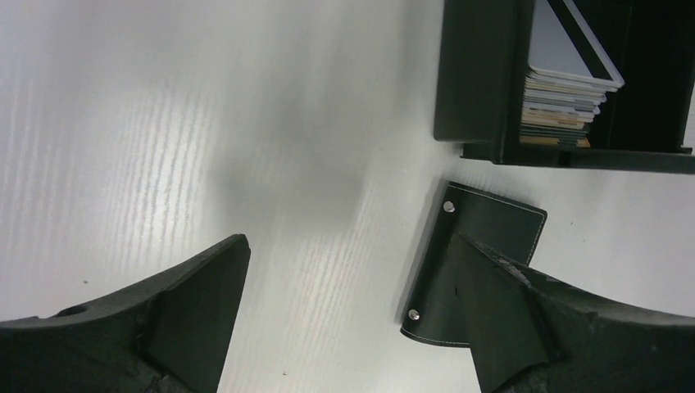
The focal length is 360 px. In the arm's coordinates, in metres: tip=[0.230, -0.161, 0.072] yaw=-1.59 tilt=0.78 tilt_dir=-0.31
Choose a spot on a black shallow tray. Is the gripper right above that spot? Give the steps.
Black shallow tray: pixel (642, 29)
Going straight down, the gripper lands at: (319, 214)
Offset right in the picture ≈ 0.222 m
Offset up in the picture ≈ 0.118 m
Picture right, in the arm's axes = (cos(yaw), sin(yaw)) = (cos(-1.59), sin(-1.59)) = (-0.019, -1.000)
Picture up, in the arm's axes = (-sin(yaw), cos(yaw)) = (1.000, -0.019)
Move = offset right × picture right + offset up × picture up = 0.222 × (-0.019, -1.000) + 0.118 × (1.000, -0.019) = (0.114, -0.224) m
New position = tip + move = (0.230, -0.161) + (0.114, -0.224) = (0.344, -0.385) m
Length of the move = √(0.114² + (-0.224)²) = 0.251 m
Lined up (within 0.02 m)? 0.251 ≥ 0.02, so no
